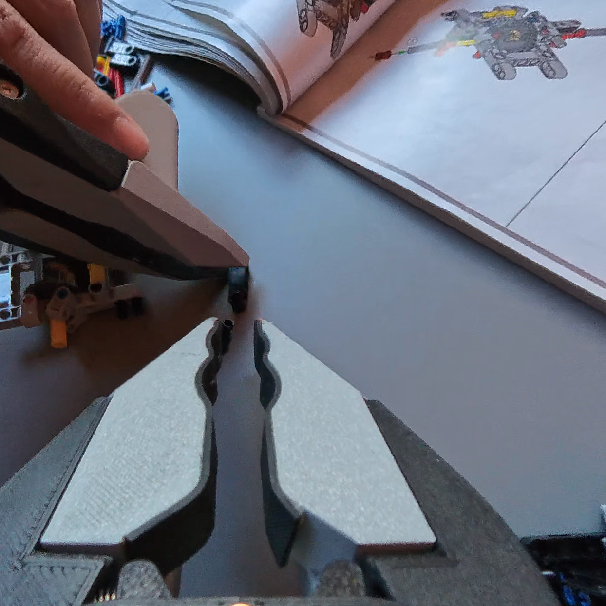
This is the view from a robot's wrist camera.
In terms of distance from the camera, does the spot at pixel (545, 426) exceed the spot at pixel (252, 72)? Answer yes or no.

No

The spot at pixel (461, 183) or the spot at pixel (149, 550): which one is nearer the camera?

spot at pixel (149, 550)

Which is at less depth: the spot at pixel (171, 513) or the spot at pixel (522, 262)?

spot at pixel (171, 513)

Find the distance between the matt grey table at pixel (405, 278) and the camera. In inches, please. Digits only.

7.1

